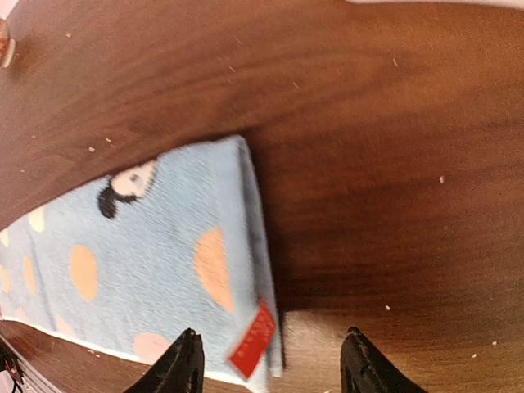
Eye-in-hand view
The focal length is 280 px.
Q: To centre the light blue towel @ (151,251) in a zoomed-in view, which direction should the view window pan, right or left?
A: Left.
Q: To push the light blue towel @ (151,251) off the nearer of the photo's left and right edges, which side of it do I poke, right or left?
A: Right.
